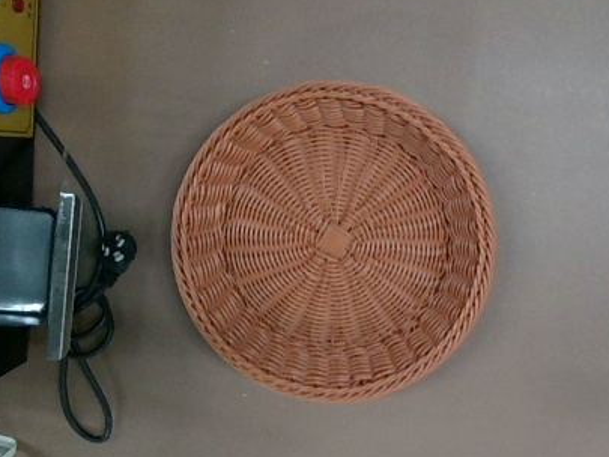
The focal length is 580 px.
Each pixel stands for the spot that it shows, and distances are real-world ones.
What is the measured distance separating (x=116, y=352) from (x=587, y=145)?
1.693 feet

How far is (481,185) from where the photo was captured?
1.649 feet

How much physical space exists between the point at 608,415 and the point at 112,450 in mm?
527

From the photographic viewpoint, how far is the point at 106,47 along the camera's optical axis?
1.901 feet

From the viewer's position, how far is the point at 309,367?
0.562 m

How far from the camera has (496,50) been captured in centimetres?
53.8

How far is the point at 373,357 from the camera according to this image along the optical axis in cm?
55.8

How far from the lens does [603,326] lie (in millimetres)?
559

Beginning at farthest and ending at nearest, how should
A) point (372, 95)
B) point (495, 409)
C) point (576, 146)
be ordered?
point (495, 409), point (576, 146), point (372, 95)

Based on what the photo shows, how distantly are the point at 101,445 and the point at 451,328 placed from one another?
396mm

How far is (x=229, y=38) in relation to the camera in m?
0.565

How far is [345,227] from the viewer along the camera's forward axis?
0.559m

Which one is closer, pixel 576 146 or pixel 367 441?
pixel 576 146

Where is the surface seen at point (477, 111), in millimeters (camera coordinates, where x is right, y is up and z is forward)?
(165, 111, 547)

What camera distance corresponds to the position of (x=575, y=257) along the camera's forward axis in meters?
0.554

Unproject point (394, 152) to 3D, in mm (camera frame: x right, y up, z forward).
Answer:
(85, 71, 545)

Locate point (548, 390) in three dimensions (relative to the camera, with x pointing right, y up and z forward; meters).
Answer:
(0.251, -0.167, 0.573)

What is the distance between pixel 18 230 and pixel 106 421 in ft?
0.729

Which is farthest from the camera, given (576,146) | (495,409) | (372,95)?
(495,409)

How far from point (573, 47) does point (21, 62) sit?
1.607 ft

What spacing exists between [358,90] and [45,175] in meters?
0.322

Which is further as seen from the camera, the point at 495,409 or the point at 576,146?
the point at 495,409

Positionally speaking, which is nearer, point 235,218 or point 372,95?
point 372,95
